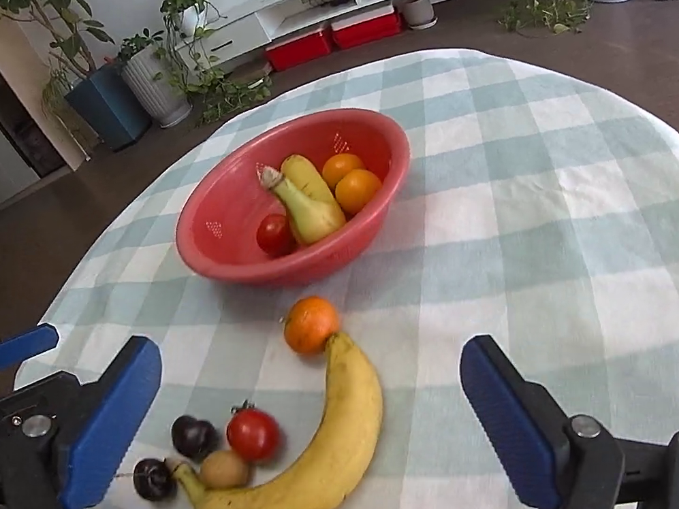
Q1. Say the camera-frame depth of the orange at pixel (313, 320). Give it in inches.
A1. 10in.

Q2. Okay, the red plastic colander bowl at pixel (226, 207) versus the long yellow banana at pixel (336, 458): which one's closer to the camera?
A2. The long yellow banana.

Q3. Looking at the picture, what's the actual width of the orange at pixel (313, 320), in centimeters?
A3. 4cm.

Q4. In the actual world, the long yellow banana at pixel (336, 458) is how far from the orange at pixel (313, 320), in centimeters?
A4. 9cm.

